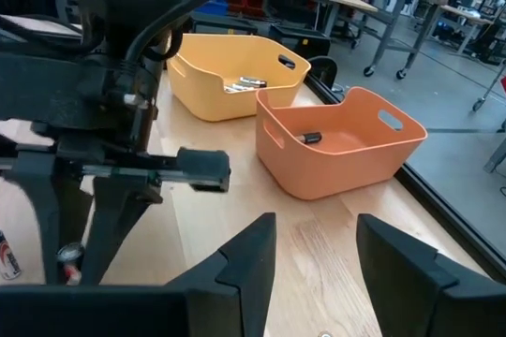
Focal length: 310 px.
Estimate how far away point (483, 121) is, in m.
3.40
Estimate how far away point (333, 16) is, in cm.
305.6
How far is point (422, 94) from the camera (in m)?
3.61
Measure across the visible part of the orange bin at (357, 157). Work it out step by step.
Physical size ≈ 20.0 cm
Opposite edges: (256, 146), (422, 139)
Size in the image = √((422 − 256)² + (146 − 139)²) = 166 px
